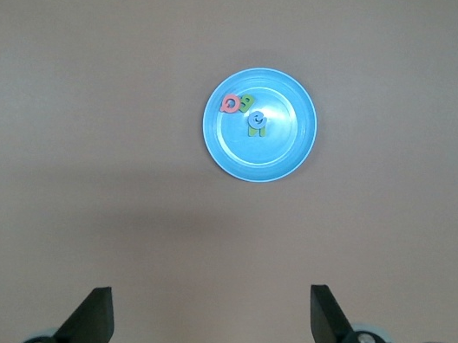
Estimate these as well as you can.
how wide would u say the blue plate at (279, 155) is
[inches] Answer in JSON.
Answer:
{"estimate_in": 7.8}
From where this photo was taken, how far away is the blue plate at (279, 155)? [inches] Answer in JSON.
Answer:
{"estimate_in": 23.7}
